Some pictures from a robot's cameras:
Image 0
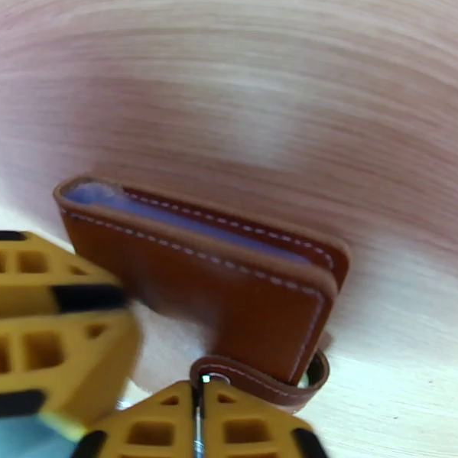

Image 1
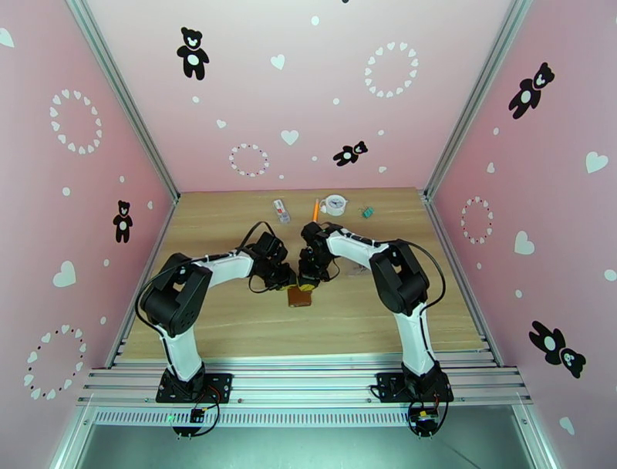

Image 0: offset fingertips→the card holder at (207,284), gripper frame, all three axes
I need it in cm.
You'd move 0.1 cm to the right, 4.1 cm up and 0.2 cm forward.
